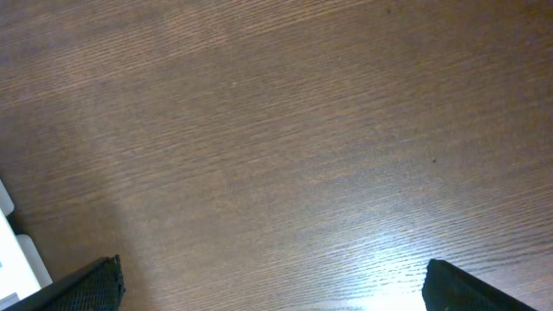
Question: How far away does the surface at (8, 281) sit from the point where this was shot?
Answer: 277 mm

Question: If I'm looking through this camera, how far away is the surface at (367, 1)?
Answer: 275 mm

Question: Are the camera and the surface at (82, 210) separated by more than 700 mm?
Answer: No

Question: Checking: how far is the surface at (524, 170) from my camera right now?
Answer: 290 mm

Question: Is the surface at (315, 138) less than 500 mm away from where the picture was taken?
Answer: Yes

Question: camera to the surface at (66, 23) distance pls
Answer: 273 mm

